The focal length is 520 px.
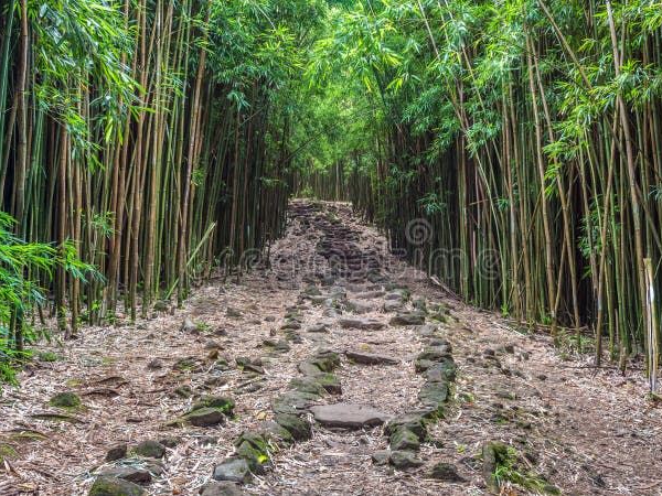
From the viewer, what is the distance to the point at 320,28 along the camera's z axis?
6.38 metres

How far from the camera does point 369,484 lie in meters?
1.60

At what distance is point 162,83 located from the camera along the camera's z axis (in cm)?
375

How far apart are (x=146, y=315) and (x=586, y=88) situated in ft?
10.7

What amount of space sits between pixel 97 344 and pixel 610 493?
2.65 metres

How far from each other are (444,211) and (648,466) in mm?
4516

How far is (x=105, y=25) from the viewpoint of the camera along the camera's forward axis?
2.20m

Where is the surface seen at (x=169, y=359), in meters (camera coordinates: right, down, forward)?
(-0.89, 0.62, 2.91)

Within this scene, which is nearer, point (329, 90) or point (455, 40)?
point (455, 40)

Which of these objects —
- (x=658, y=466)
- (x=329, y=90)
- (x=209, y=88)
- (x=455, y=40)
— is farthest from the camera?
(x=329, y=90)

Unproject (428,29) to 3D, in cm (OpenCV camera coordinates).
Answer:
(81, -181, 427)

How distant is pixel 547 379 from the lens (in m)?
3.09

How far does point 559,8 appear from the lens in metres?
3.37

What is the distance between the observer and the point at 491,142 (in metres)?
4.88

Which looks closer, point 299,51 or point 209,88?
point 209,88

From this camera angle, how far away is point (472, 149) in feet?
14.7

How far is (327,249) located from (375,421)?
6.54 metres

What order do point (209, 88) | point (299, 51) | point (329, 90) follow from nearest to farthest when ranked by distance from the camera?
point (209, 88) < point (299, 51) < point (329, 90)

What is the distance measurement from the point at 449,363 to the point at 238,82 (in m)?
3.16

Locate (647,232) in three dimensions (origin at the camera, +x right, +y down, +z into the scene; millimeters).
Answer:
(1920, -97, 3080)

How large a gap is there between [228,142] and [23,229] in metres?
3.68

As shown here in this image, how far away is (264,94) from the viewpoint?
5.90m

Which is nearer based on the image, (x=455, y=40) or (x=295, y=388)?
(x=295, y=388)
